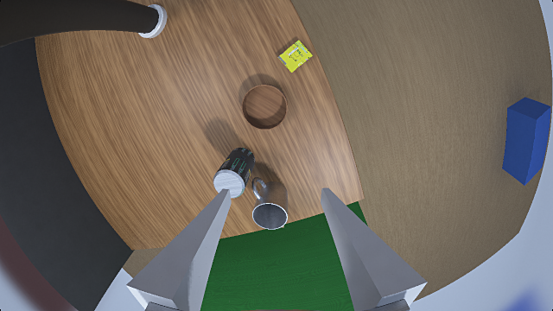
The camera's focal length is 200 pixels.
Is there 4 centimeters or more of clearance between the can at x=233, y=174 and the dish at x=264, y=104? yes
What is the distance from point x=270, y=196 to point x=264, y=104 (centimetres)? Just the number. 20
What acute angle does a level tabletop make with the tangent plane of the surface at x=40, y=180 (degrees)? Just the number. 90
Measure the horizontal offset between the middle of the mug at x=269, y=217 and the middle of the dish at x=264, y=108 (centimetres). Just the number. 23
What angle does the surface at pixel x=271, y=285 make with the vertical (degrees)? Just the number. 0
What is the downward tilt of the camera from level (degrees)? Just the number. 66
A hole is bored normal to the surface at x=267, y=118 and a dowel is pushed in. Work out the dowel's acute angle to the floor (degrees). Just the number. 90
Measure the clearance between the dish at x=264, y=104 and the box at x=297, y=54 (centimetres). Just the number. 4
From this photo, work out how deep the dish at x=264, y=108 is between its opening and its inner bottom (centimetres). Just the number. 3
